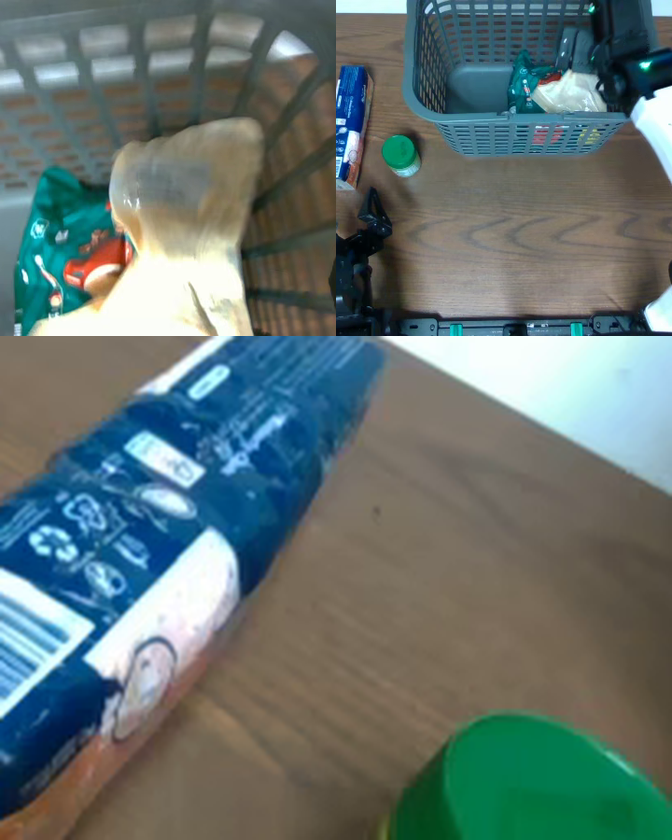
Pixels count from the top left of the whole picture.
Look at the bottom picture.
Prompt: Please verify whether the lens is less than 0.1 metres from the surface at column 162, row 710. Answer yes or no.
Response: No

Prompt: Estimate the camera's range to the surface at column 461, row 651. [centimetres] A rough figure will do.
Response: 43 centimetres

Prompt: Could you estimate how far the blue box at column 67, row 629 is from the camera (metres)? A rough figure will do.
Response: 0.23 metres

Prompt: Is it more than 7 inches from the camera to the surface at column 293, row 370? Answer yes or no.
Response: Yes

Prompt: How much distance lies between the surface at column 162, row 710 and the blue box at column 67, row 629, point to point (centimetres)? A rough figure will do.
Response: 6 centimetres

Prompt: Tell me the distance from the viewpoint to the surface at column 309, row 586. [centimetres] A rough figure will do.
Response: 41 centimetres

